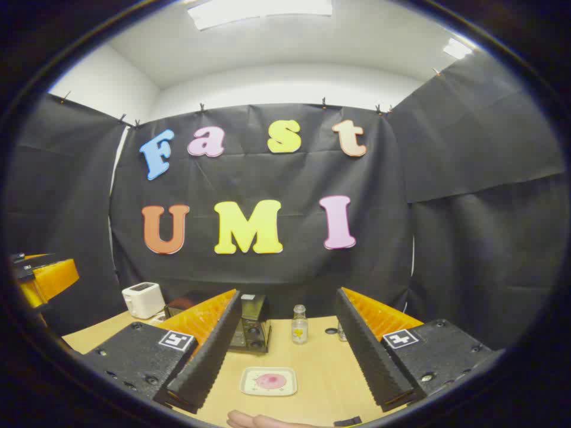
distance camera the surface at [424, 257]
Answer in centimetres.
77.4 cm
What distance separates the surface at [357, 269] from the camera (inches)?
36.5 in
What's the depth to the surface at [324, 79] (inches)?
57.0 in
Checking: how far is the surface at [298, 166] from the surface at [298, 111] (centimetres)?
45.5 cm
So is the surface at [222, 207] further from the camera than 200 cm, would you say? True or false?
false
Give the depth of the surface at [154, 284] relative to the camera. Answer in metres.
0.813 m
